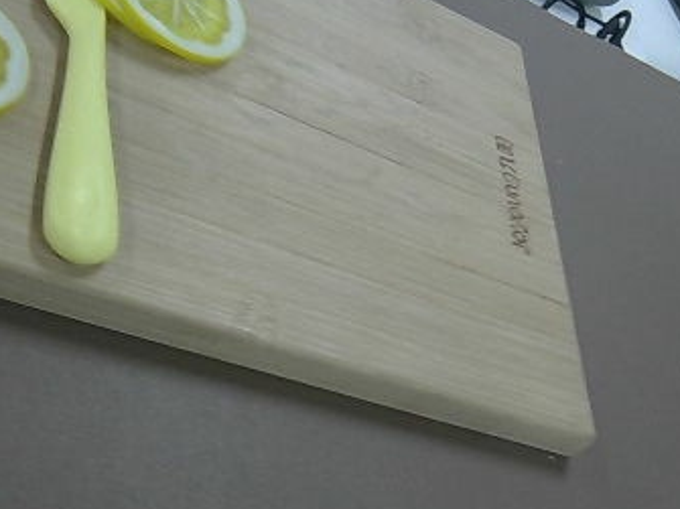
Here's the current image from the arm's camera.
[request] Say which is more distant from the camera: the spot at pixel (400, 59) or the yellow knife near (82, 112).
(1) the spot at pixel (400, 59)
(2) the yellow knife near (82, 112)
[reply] 1
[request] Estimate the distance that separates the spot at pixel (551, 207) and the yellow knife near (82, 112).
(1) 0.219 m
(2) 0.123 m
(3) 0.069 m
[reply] 1
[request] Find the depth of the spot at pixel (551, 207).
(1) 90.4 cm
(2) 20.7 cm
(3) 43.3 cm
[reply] 3
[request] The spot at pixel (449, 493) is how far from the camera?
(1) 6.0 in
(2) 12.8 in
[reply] 2
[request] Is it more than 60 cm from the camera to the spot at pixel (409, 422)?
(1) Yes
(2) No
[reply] 2
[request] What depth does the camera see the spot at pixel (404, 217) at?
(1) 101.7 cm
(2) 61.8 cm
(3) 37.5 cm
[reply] 3
